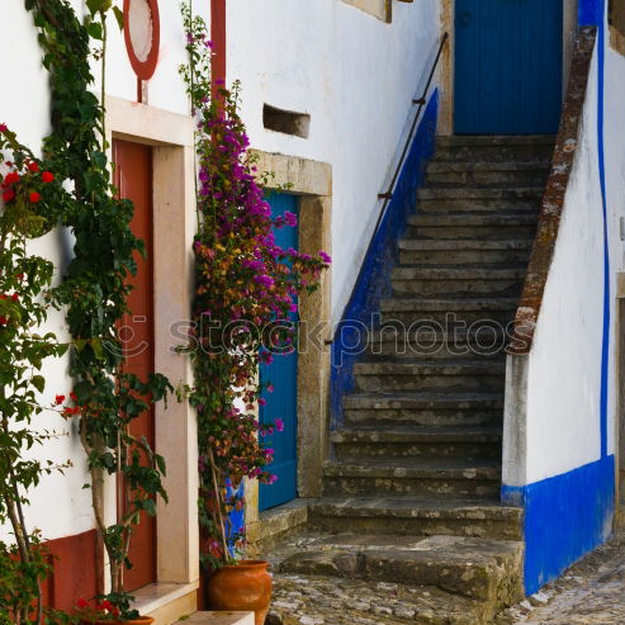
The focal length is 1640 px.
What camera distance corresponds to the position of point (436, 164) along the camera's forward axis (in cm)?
1278

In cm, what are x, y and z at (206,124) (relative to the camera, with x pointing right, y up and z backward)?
(-53, 93, -816)

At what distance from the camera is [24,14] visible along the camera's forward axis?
6.38 metres

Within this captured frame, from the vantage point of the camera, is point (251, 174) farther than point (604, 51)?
No

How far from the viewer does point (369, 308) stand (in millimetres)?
11485

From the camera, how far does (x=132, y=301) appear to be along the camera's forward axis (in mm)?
7705

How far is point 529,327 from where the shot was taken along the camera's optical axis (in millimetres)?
10135

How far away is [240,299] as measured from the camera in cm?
793

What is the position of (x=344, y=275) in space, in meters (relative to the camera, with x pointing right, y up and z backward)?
(0.21, 0.25, -11.10)

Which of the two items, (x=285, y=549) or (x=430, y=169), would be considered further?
(x=430, y=169)

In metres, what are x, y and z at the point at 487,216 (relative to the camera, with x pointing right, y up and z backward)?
(1.31, 0.72, -12.25)

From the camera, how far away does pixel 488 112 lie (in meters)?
13.4

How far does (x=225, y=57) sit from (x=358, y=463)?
10.9 feet

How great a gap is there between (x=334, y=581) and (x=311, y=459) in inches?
59.4

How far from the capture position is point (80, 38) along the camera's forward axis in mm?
6676

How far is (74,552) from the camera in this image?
665 cm

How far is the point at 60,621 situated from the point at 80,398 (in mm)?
958

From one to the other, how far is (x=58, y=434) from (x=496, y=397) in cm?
488

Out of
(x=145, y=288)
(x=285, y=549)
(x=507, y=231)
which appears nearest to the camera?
(x=145, y=288)

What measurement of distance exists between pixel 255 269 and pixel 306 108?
7.77 feet

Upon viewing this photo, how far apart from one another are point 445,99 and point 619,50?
1518 mm

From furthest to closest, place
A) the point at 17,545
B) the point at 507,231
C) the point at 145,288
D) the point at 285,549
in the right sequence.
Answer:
1. the point at 507,231
2. the point at 285,549
3. the point at 145,288
4. the point at 17,545

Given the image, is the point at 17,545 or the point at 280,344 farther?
the point at 280,344
